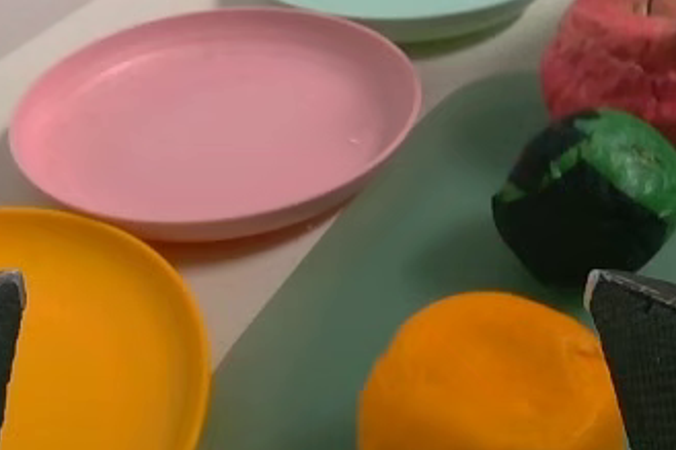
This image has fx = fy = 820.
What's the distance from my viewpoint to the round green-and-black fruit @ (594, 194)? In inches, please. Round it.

The depth is 10in.

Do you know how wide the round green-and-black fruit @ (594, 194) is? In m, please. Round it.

About 0.06m, judging by the image.

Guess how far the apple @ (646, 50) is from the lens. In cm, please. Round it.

I'd estimate 29cm.

